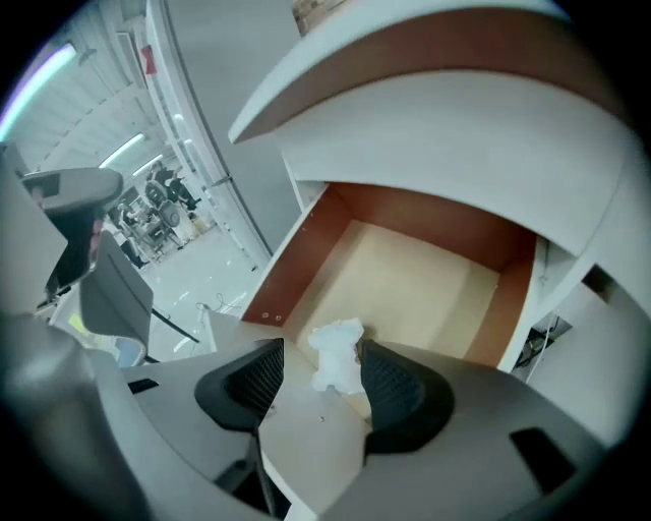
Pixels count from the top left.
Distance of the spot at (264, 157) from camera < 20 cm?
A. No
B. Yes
A
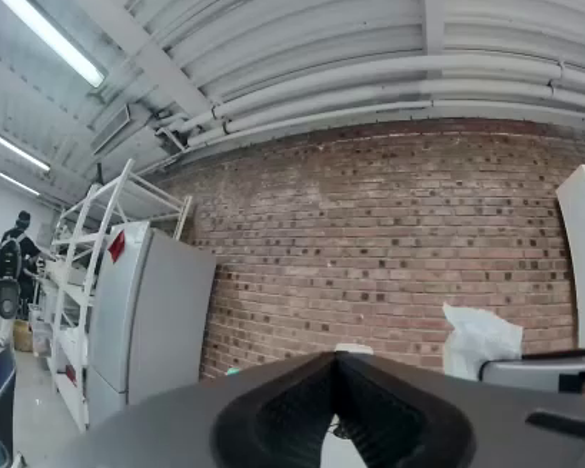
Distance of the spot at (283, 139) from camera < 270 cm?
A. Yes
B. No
A
